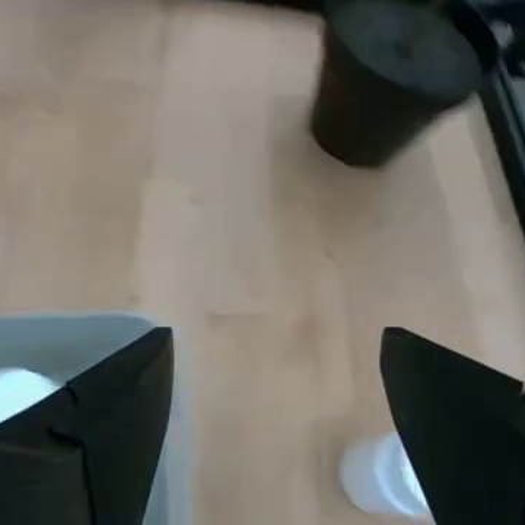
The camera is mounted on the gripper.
### What is the projected distance from the fingertips to the black pot at (387, 85) along the approach direction?
8.5 inches

### From what the wrist cam shows, up or down to be dead-on the black pot at (387, 85)?
Up

### Which way must you shift to be aligned with the black pot at (387, 85): left or right?
Right

